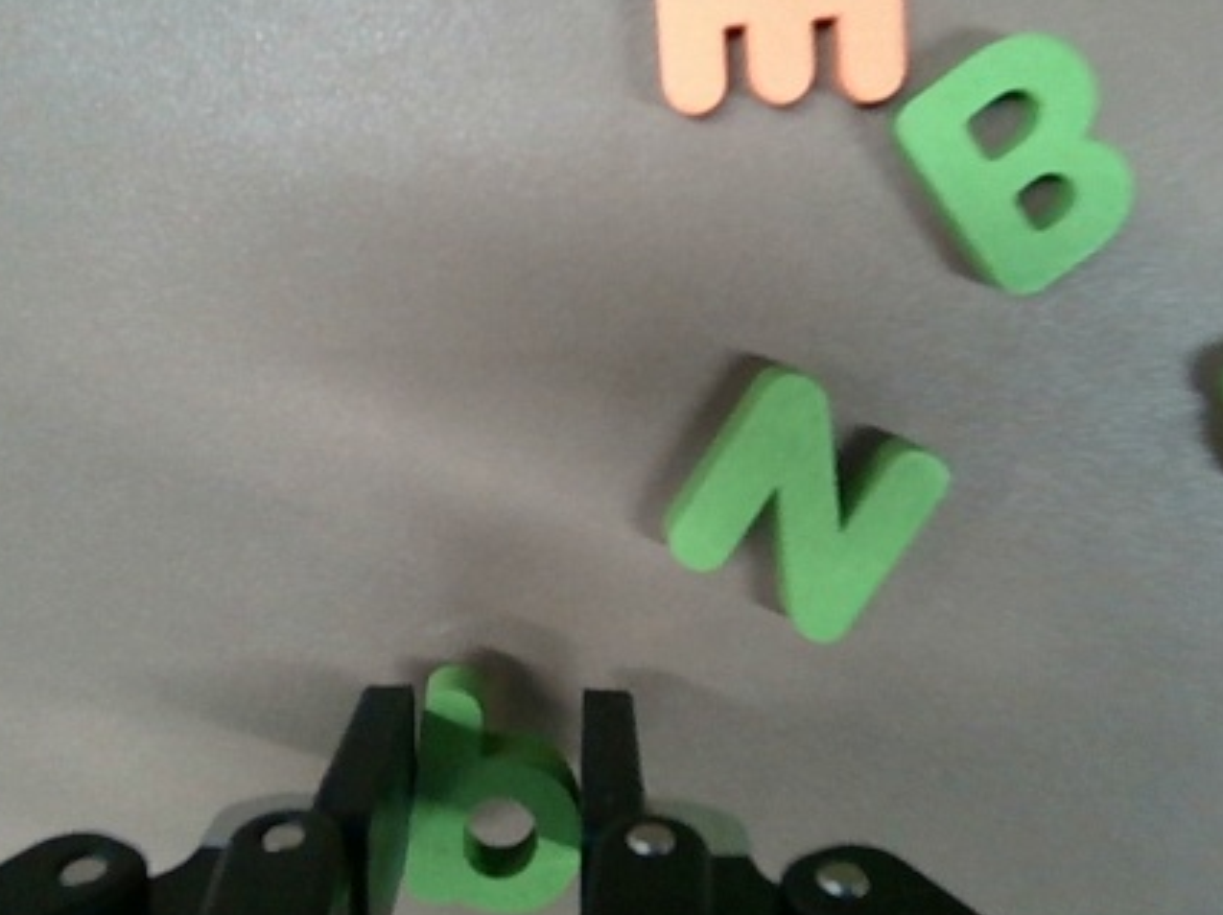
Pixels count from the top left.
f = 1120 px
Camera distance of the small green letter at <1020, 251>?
5.9 in
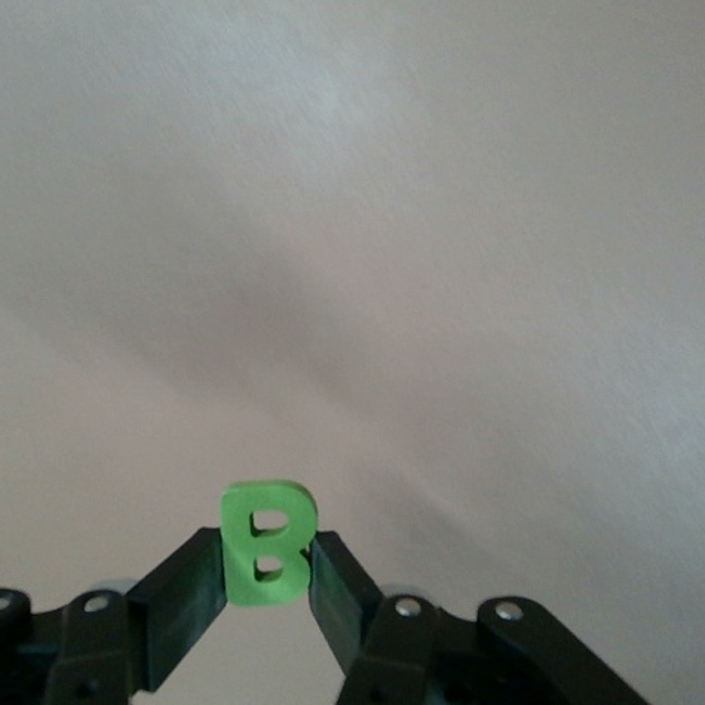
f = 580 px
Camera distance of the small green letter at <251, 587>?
5.6 in
